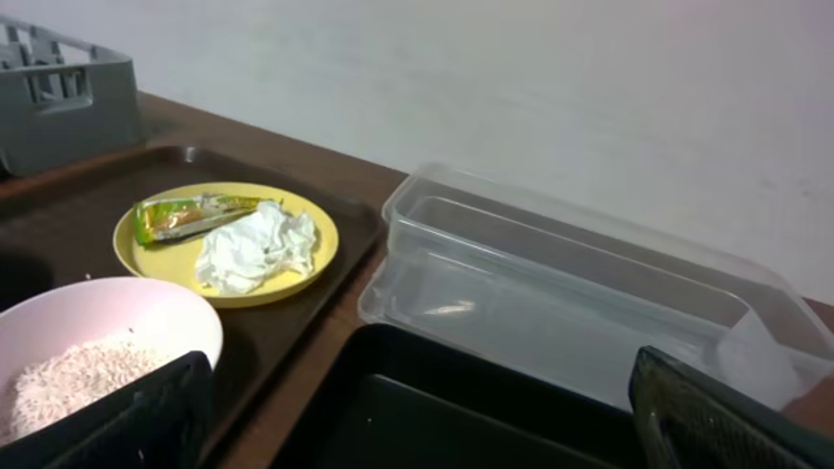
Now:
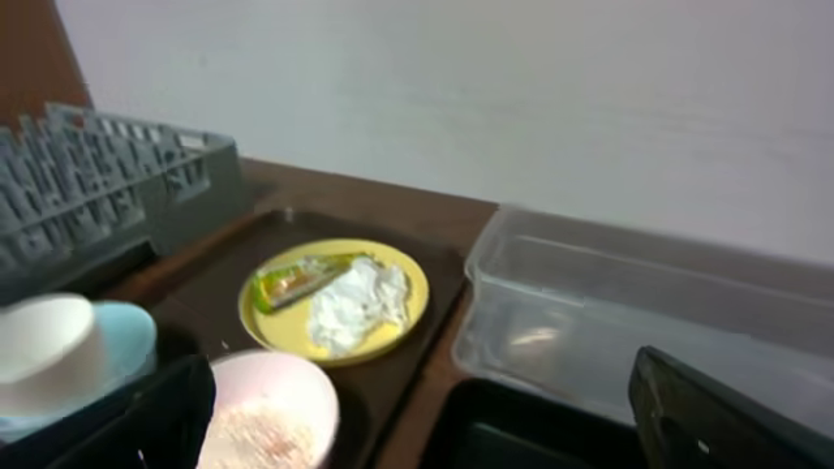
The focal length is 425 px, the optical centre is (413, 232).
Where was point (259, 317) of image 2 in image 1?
[139, 250]
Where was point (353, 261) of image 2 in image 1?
[259, 204]
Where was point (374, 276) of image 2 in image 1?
[281, 221]
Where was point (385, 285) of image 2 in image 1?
[291, 232]
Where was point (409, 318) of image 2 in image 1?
[315, 267]
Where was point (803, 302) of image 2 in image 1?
[680, 280]
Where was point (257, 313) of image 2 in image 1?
[136, 245]
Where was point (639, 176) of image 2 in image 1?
[552, 164]
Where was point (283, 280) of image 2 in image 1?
[172, 214]
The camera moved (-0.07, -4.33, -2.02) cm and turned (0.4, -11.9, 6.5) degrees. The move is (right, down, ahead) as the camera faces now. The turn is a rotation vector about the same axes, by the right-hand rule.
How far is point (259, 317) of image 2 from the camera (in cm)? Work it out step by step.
In image 1: (139, 250)
Lens distortion: small
With the camera's turn undone = (139, 250) rotated by (-0.4, 11.9, -6.5) degrees = (254, 274)
Parallax in y = 274 - 317 = -43 px
Pixels from centre = 274 - 232 = 42 px
Depth = (focal length · move down - pixels from centre · move ahead) / parallax = (425 · (-4.33) - 42 · (-2.02)) / (-43) = (-1840.25 - (-84.84)) / (-43) = -1755.41 / (-43) = 40.8 cm
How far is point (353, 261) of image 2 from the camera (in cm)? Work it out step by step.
In image 1: (259, 204)
Lens distortion: small
With the camera's turn undone = (259, 204) rotated by (-0.4, 11.9, -6.5) degrees = (351, 220)
Parallax in y = 220 - 261 = -41 px
Pixels from centre = 220 - 232 = -12 px
Depth = (focal length · move down - pixels from centre · move ahead) / parallax = (425 · (-4.33) - (-12) · (-2.02)) / (-41) = (-1840.25 - 24.24) / (-41) = -1864.49 / (-41) = 45.5 cm
